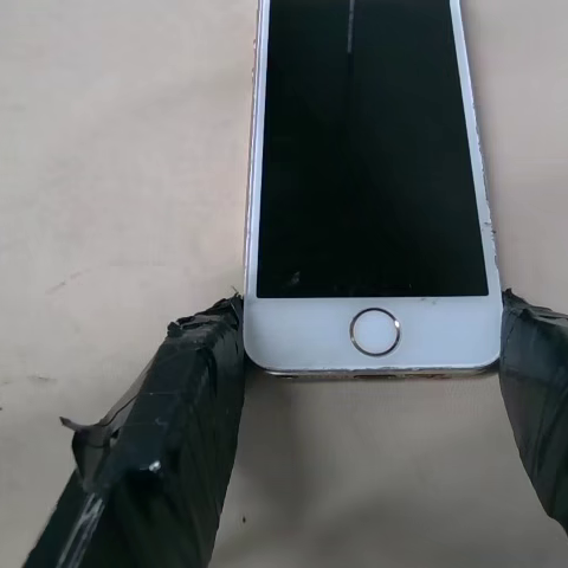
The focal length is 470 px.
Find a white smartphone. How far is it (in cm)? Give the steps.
Location: (372, 277)
Opposite edges: (250, 186), (484, 186)
Size in the image = 484 - 250 = 234 px
Actual size: about 5.2 cm
Distance = focal length * actual size / size in the image = 470 * 5.2 / 234 = 10.4 cm
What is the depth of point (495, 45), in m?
0.130
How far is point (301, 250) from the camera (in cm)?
9.9
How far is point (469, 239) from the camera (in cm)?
10.0
